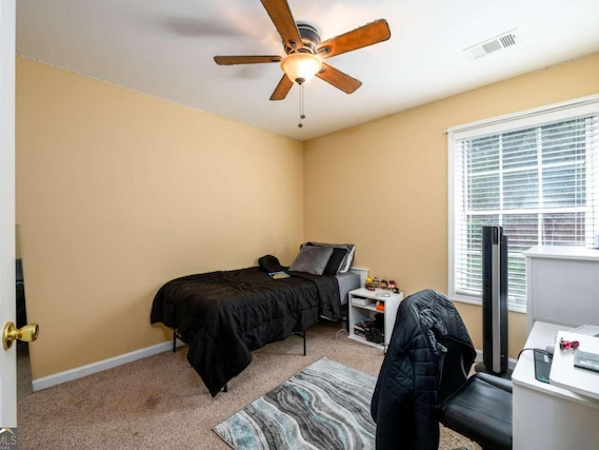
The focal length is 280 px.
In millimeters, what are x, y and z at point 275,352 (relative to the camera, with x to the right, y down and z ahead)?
(-251, 1277, 2753)

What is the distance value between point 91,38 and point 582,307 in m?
3.56

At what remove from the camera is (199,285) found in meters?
2.61

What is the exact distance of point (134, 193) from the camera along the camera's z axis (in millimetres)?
2582

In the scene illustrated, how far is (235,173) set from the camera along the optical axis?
3407 mm

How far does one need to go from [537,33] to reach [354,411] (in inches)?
112

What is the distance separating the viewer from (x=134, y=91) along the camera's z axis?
256 cm

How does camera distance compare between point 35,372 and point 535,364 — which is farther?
point 35,372

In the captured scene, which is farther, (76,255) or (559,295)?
(76,255)

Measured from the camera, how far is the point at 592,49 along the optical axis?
2.11m

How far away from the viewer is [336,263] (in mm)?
3356

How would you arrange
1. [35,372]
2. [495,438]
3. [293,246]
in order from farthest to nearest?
[293,246] → [35,372] → [495,438]

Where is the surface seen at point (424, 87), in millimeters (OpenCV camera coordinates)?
(1166, -1284, 2642)

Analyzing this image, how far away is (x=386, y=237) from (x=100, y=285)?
2975 mm

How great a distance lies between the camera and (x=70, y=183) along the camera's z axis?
2.22m

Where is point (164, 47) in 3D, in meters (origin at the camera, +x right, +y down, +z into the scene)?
(-0.99, -1.30, 1.97)

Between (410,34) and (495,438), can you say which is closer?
(495,438)

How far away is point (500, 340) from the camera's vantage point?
2031mm

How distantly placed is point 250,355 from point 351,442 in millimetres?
837

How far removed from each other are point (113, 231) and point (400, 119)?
10.5 ft

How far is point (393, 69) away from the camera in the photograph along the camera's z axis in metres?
2.32

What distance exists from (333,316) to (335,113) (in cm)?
229

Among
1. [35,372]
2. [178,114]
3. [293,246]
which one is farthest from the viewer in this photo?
[293,246]
